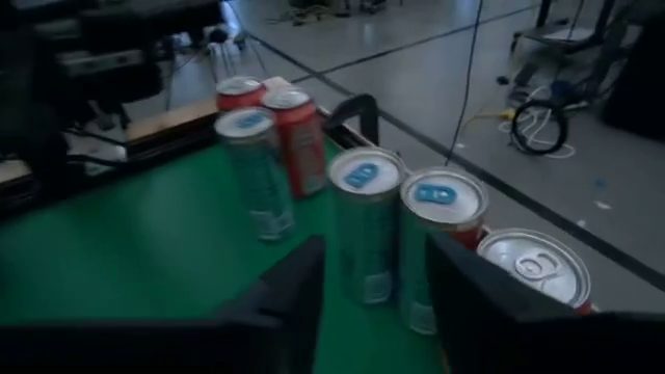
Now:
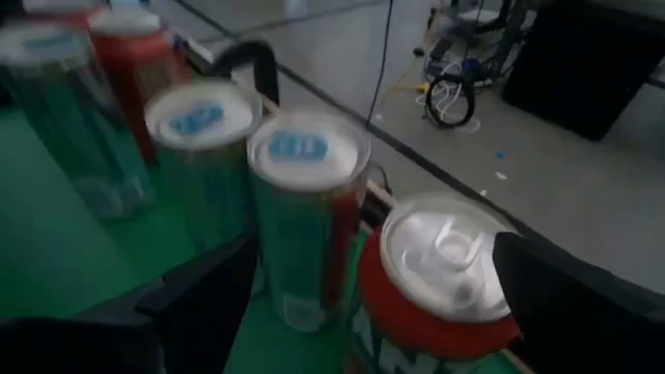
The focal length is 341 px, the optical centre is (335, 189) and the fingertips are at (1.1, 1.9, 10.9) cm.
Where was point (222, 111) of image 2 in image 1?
[379, 170]
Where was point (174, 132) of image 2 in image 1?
[348, 183]
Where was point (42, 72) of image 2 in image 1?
[246, 140]
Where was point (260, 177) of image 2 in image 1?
[411, 215]
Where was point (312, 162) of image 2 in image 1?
[445, 205]
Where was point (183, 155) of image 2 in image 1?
[352, 198]
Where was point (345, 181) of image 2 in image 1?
[472, 219]
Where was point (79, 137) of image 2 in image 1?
[260, 182]
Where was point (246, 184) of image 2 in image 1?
[391, 218]
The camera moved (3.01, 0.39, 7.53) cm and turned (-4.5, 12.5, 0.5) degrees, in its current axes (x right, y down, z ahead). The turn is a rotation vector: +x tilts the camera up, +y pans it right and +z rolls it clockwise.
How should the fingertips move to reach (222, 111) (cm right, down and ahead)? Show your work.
Same point in image 1: (379, 170)
Lens distortion: small
With the camera's turn undone = (379, 170) rotated by (4.5, -12.5, -0.5) degrees = (304, 143)
Parallax in x = 304 - 222 = 82 px
Pixels from centre = 304 - 335 = -31 px
Depth = (focal length * move right - pixels from centre * move ahead) / parallax = (341 * 3.01 - (-31) * 7.53) / 82 = (1026.41 - (-233.43)) / 82 = 1259.84 / 82 = 15.4 cm
Right of the camera = (x - centre x) * depth / focal length = (222 - 335) * 15.4 / 341 = -5.1 cm
Down from the camera = (y - centre y) * depth / focal length = (111 - 189) * 15.4 / 341 = -3.5 cm
Offset = (right, down, depth) - fingertips = (-5.1, -3.5, 15.4) - (1.1, 1.9, 10.9) = (-6.2, -5.4, 4.5) cm
Between the fingers? no
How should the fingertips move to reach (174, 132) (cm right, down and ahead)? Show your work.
Same point in image 1: (348, 183)
Lens distortion: small
With the camera's turn undone = (348, 183) rotated by (4.5, -12.5, -0.5) degrees = (273, 156)
Parallax in x = 273 - 174 = 99 px
Pixels from centre = 273 - 335 = -62 px
Depth = (focal length * move right - pixels from centre * move ahead) / parallax = (341 * 3.01 - (-62) * 7.53) / 99 = (1026.41 - (-466.86)) / 99 = 1493.27 / 99 = 15.1 cm
Right of the camera = (x - centre x) * depth / focal length = (174 - 335) * 15.1 / 341 = -7.1 cm
Down from the camera = (y - centre y) * depth / focal length = (132 - 189) * 15.1 / 341 = -2.5 cm
Offset = (right, down, depth) - fingertips = (-7.1, -2.5, 15.1) - (1.1, 1.9, 10.9) = (-8.2, -4.4, 4.2) cm
Between the fingers? no
